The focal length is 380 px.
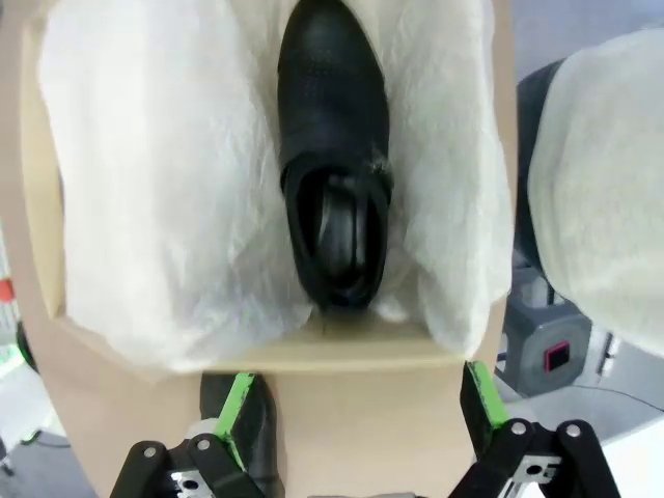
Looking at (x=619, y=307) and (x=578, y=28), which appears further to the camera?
(x=578, y=28)

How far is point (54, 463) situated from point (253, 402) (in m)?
2.531

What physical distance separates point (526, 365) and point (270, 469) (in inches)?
33.64

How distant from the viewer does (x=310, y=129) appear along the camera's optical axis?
24.6cm

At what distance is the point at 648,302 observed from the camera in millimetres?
251

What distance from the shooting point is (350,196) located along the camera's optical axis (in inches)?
10.47

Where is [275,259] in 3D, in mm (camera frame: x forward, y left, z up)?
(305, 45, -2)

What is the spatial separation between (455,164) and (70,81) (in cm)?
34.2

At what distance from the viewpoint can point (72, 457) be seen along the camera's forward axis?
1.595 m

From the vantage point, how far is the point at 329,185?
0.264 metres

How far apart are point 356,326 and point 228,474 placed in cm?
23.3

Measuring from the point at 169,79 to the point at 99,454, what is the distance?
0.535 meters

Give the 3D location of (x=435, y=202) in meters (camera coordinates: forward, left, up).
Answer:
(0.248, -0.071, 0.038)

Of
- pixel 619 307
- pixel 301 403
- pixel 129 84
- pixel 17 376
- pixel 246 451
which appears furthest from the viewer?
pixel 17 376

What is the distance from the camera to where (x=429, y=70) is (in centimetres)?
22.9

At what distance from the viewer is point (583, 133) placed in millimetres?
316

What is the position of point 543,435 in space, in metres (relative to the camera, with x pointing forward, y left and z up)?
(0.086, -0.060, -0.050)

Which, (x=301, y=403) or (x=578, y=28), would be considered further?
(x=578, y=28)

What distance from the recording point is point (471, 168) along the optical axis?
21.4 cm

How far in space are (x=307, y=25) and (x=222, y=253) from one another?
19.4 cm

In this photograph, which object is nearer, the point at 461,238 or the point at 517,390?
the point at 461,238

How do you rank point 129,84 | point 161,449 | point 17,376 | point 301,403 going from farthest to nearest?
1. point 17,376
2. point 301,403
3. point 129,84
4. point 161,449

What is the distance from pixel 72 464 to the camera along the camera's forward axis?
1605 mm
